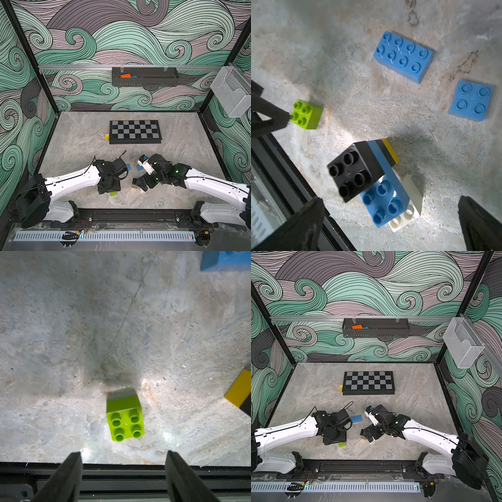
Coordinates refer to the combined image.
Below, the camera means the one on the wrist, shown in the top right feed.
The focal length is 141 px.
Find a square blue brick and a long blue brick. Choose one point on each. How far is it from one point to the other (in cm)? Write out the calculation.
Square blue brick: at (471, 100), depth ≈ 13.9 cm
Long blue brick: at (403, 56), depth ≈ 15.5 cm
Offset across the image ≈ 8.0 cm
Depth offset = 15.5 − 13.9 = 1.6 cm
Distance = √(offset across the image² + depth offset²) = √(8.0² + 1.6²) = 8.2 cm
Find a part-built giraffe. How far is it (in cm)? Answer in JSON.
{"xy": [380, 186], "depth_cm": 11.5}
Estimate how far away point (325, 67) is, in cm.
20.5
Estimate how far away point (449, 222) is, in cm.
15.7
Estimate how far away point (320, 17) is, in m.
0.21
